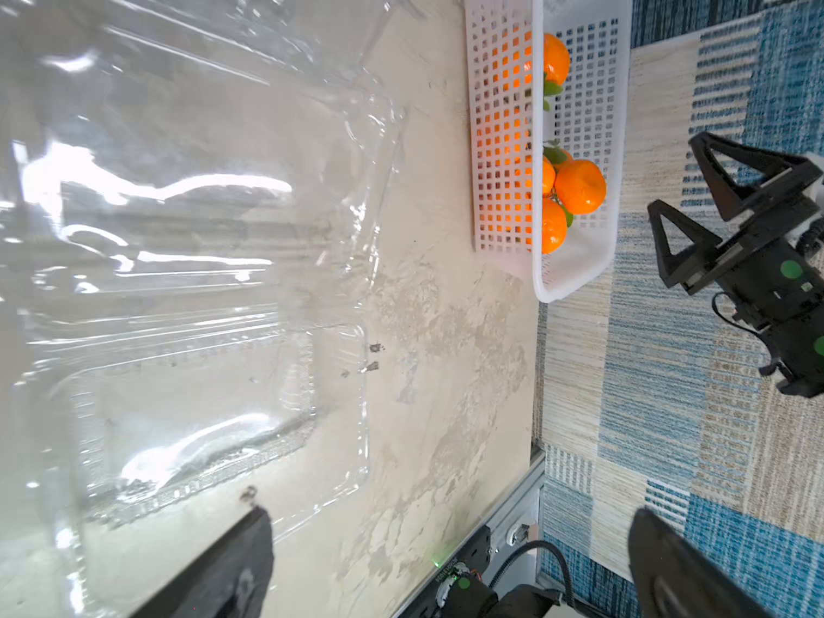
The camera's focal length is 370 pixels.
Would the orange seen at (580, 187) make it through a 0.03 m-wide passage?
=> no
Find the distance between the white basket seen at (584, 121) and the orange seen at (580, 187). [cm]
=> ~14.9 cm
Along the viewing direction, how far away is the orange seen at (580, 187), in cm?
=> Depth: 44.5 cm.
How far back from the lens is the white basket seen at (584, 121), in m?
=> 0.529 m, roughly.
